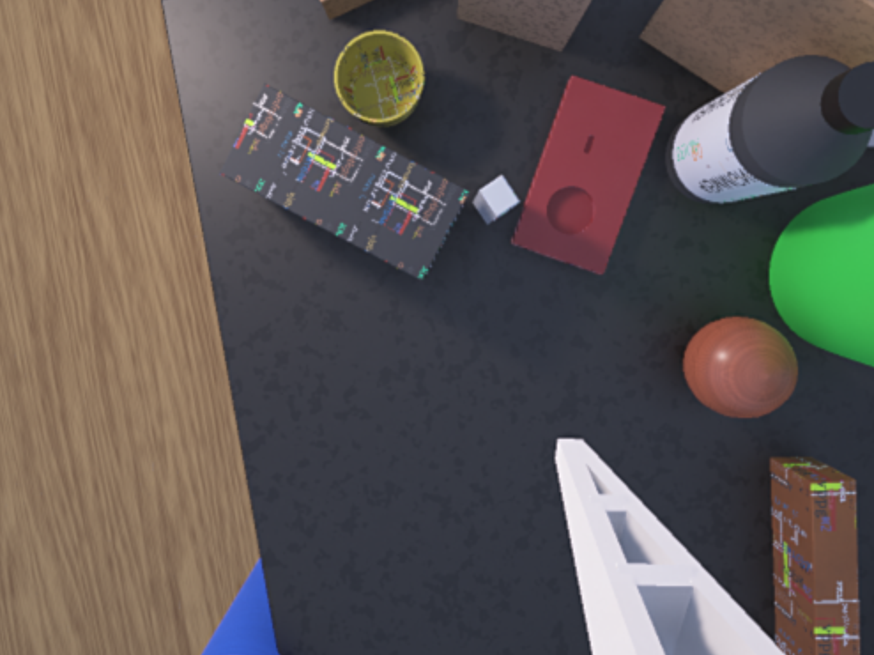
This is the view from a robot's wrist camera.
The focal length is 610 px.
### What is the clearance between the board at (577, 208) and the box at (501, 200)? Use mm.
10 millimetres

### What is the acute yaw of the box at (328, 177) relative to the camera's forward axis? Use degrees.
63°

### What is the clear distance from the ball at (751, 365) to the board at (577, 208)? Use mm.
73 millimetres

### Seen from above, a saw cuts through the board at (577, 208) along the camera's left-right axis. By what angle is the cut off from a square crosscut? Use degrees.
18°

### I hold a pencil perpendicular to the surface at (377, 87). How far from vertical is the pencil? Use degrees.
0°

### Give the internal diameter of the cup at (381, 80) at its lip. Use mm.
55 millimetres

